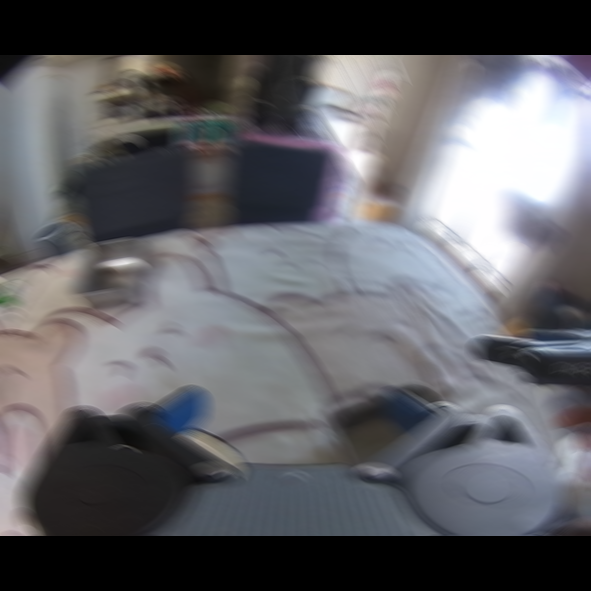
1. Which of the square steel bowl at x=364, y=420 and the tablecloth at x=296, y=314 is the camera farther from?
the tablecloth
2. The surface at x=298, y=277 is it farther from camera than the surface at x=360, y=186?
no
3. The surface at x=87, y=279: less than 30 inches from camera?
yes
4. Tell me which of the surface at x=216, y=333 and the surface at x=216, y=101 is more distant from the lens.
the surface at x=216, y=101
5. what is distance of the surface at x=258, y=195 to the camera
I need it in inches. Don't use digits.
thirty-seven inches
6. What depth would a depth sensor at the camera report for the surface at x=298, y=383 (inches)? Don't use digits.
thirteen inches
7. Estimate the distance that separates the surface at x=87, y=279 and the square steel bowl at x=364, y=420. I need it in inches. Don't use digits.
eighteen inches
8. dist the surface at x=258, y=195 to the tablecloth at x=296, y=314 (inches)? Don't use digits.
twenty-eight inches
